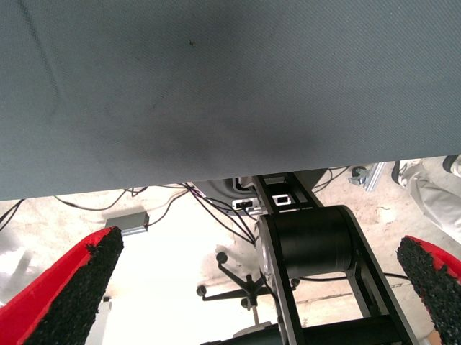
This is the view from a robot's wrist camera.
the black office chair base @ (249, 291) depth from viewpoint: 1668mm.
